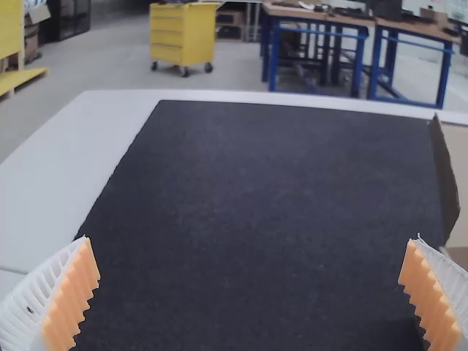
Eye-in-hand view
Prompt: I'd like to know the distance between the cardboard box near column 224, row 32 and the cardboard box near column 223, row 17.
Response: 32.0 cm

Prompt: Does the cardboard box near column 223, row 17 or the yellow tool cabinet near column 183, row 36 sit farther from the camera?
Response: the cardboard box

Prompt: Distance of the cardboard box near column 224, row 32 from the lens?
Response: 712.0 cm

